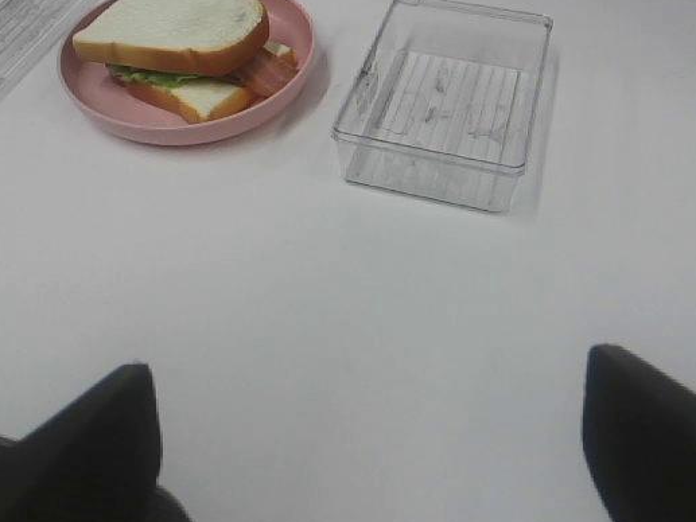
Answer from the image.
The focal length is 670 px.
how far away is the spot at [396, 246] from the camera in this shot
I need it in cm. Reply in plain English. Answer: I'd estimate 45.2 cm.
How far into the scene is the sandwich located at [187, 46], counting from the camera in cm? Reply in plain English. Answer: It's 49.6 cm away.
depth of the spot at [628, 4]
I need it in cm. Reply in plain English. Answer: I'd say 62.8 cm.
For this image, determine the depth of the spot at [642, 141]. I need it in cm. Reply in plain English. Answer: 51.3 cm.
I need to know which of the spot at [247, 493] and the spot at [597, 158] is farther from the camera. Reply in plain English. Answer: That's the spot at [597, 158].
